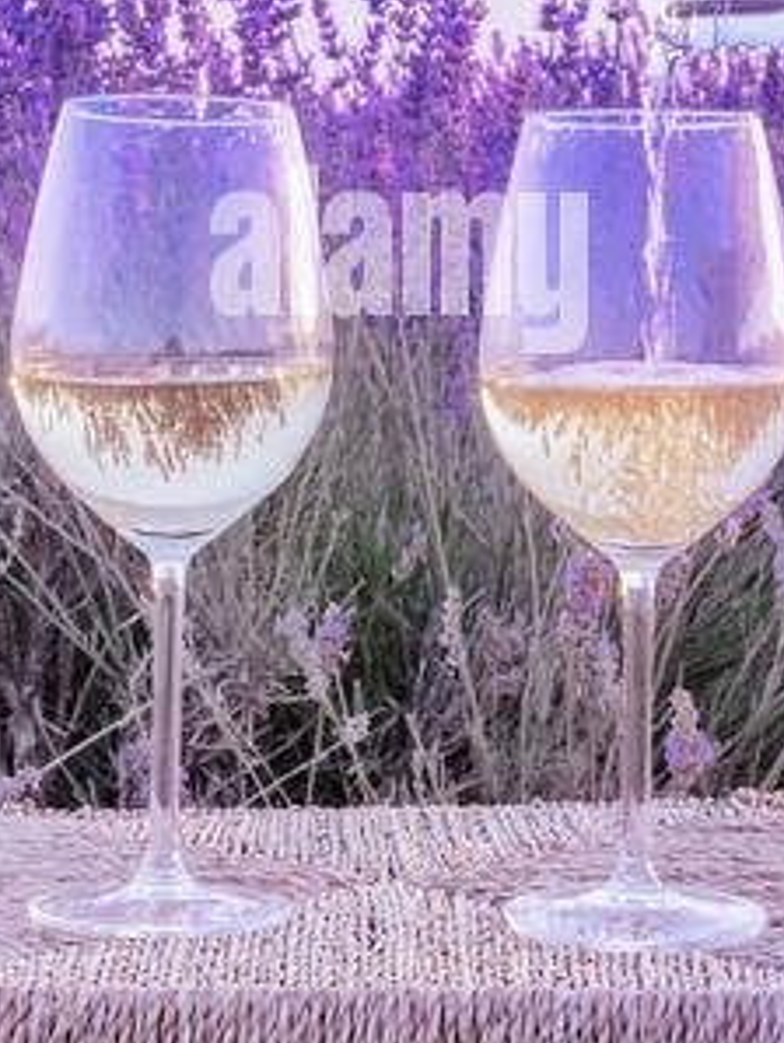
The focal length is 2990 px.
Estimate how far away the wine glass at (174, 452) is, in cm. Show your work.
Edge pixels: (169, 93), (169, 933)
True size ≈ 28.1 cm
Size in pixels = 933 − 93 = 840 px
Distance from the camera = focal length × true size ÷ size in pixels = 2990 × 28.1 ÷ 840 = 100.0 cm
